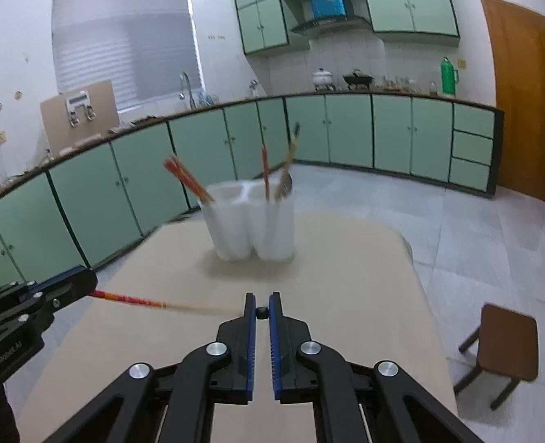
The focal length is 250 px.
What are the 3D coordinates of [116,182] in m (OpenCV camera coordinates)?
(-0.961, -0.257, 1.320)

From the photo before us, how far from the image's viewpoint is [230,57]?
7.748 feet

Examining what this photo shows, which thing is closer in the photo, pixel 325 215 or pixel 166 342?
pixel 166 342

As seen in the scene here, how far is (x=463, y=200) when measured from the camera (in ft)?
5.133

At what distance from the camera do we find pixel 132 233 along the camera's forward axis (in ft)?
4.863

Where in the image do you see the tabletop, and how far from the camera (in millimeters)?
(364, 284), 345 millimeters

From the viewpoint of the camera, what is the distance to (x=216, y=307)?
13.42 inches

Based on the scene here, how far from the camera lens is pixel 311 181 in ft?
7.099

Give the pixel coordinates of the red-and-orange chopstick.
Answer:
(147, 304)

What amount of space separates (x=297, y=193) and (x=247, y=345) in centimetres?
190.9

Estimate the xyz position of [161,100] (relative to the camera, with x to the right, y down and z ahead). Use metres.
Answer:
(-0.983, -1.106, 1.912)

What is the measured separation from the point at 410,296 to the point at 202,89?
2.557 metres

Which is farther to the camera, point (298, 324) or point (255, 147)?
point (255, 147)

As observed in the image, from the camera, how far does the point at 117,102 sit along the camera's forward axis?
1601mm

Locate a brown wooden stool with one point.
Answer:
(506,344)

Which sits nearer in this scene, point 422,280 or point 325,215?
point 325,215

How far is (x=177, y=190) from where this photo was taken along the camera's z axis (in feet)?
5.584

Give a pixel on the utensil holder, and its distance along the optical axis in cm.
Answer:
[251, 231], 40.4 cm

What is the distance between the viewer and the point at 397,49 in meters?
1.849

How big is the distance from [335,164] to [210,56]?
1738mm

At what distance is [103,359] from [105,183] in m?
1.344
